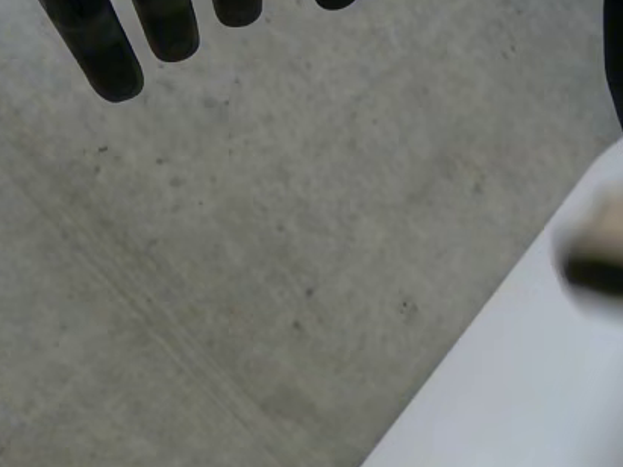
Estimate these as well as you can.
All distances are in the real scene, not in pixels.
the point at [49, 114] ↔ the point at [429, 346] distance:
48.5 centimetres
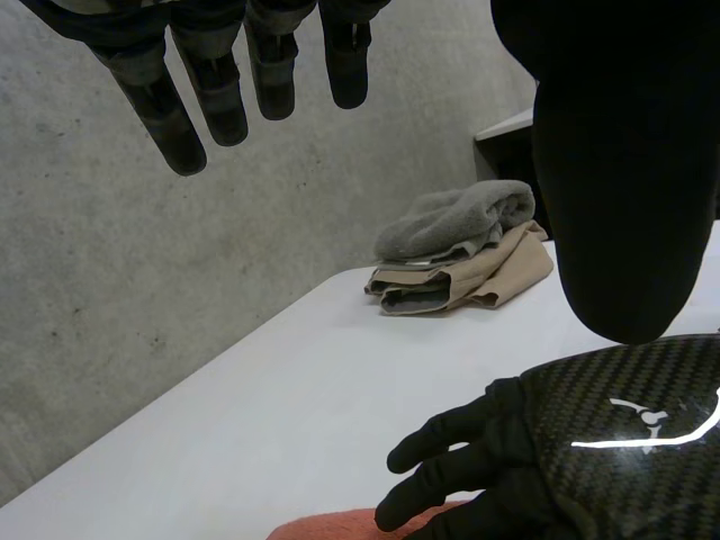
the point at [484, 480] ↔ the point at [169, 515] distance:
31.6 centimetres
